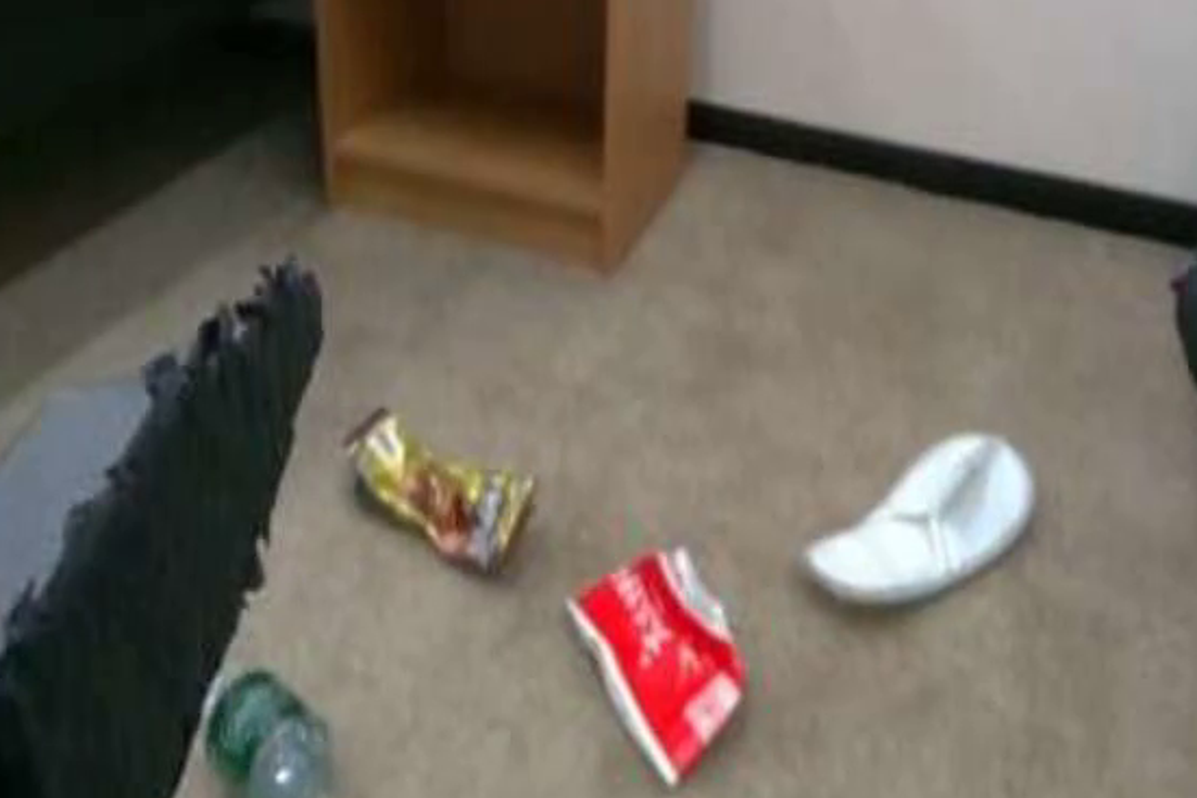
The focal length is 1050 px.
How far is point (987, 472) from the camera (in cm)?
97.6
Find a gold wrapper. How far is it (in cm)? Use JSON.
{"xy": [444, 485], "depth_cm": 92.2}
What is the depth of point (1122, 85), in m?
1.398
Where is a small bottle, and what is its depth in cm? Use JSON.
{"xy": [272, 753], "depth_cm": 66.0}
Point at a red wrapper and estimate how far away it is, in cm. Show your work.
Position in the image: (663, 655)
Endpoints: (623, 567), (712, 744)
Size in pixels = sqrt((712 - 623)^2 + (744 - 567)^2) = 198 px
True size: about 14.7 cm
Distance = focal length * true size / size in pixels = 1050 * 14.7 / 198 = 78.0 cm
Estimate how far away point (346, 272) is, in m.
1.244
